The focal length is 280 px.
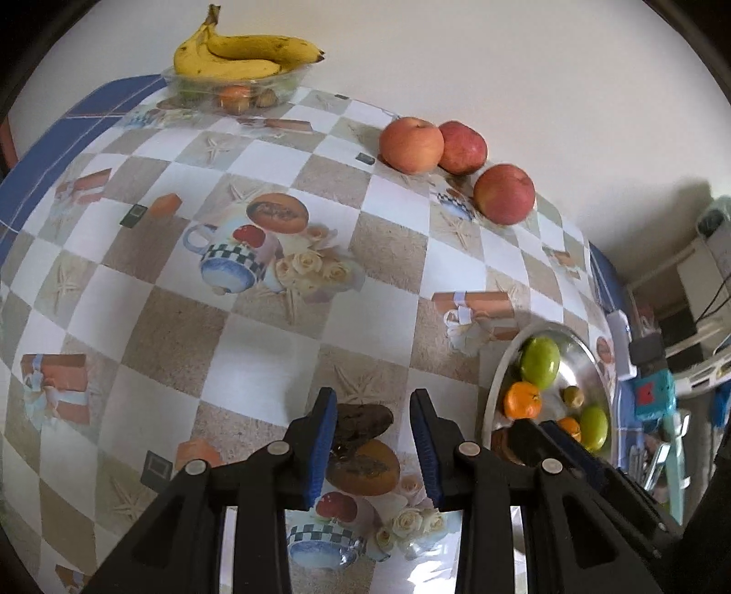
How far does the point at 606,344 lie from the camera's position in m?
0.307

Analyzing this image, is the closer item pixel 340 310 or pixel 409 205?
pixel 340 310

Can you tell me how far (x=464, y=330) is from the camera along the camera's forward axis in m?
0.229

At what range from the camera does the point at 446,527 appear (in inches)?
6.34

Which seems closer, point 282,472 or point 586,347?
point 282,472

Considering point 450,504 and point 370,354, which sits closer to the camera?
point 450,504

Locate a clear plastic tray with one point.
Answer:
[292,85]

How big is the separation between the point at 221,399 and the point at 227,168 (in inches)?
7.92

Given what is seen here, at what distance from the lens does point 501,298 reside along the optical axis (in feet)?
0.828

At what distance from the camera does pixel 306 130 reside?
0.870 ft

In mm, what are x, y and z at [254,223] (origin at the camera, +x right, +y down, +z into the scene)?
(-92, -77, 199)

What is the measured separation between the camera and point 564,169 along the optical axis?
1.132 ft

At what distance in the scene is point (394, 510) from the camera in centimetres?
15.7

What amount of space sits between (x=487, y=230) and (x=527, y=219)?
0.131 meters

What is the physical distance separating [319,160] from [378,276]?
141mm

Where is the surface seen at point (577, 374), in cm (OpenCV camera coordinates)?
(23.8, 6.2, 25.6)

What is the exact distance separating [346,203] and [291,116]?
0.574ft

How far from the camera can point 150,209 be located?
16.9cm
